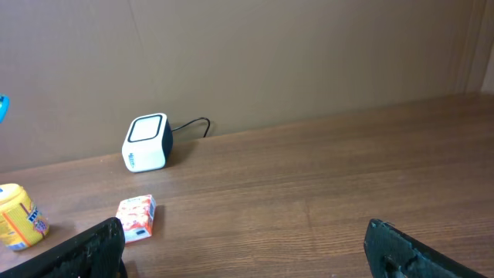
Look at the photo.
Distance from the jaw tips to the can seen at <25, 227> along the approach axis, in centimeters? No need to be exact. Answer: 21 cm.
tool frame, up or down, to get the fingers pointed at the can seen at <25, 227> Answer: Down.
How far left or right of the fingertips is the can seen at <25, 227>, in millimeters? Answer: 335 mm to the left.
